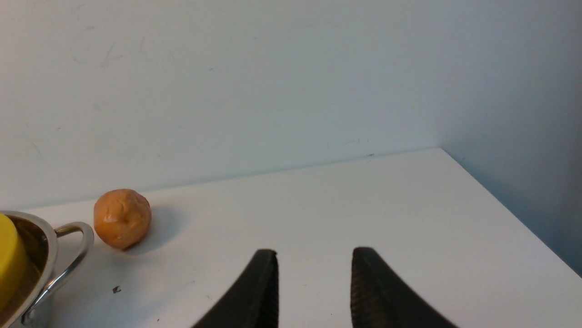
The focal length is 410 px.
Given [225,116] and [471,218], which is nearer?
[471,218]

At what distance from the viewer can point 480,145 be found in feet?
2.166

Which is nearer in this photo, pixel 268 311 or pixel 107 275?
pixel 268 311

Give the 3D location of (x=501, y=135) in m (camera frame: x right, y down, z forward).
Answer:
(0.319, -0.056, 0.657)

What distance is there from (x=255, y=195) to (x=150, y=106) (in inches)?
7.29

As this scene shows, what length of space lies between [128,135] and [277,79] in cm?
22.0

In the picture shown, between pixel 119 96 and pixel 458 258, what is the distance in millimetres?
459

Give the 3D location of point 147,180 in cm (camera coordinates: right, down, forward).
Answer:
(-22.5, 1.3, 61.0)

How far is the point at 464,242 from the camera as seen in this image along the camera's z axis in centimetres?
44.6

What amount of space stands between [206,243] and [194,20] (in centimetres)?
27.5

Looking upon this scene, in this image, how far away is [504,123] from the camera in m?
0.647

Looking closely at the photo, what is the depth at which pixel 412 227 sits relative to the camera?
47.9cm

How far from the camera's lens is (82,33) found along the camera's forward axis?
1.659 feet

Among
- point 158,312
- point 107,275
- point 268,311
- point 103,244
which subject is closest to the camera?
point 268,311

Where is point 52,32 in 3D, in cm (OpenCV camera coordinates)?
(-29.9, -16.8, 50.0)

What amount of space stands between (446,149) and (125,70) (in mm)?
483

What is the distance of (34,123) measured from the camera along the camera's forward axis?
1.799ft

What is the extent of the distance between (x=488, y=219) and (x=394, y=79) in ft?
0.760

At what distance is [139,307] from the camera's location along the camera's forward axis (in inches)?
16.12

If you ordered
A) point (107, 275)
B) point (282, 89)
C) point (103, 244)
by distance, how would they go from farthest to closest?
point (282, 89)
point (103, 244)
point (107, 275)

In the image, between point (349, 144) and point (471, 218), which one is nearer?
point (471, 218)

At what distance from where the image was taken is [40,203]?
1.979 ft

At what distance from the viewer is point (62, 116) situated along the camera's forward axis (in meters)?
0.550
